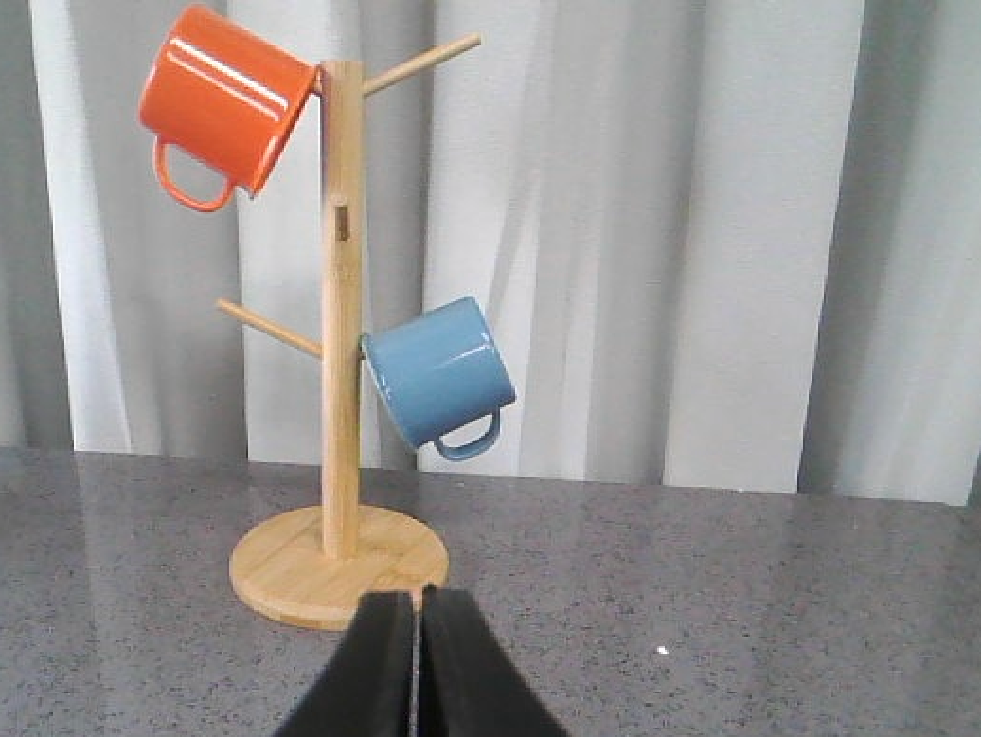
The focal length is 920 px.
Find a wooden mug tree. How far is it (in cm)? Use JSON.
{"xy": [302, 567], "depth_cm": 54.4}
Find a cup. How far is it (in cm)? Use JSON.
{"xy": [222, 95], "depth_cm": 43.4}
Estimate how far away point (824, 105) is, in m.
0.57
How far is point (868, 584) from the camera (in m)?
0.57
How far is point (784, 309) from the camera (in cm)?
62.8
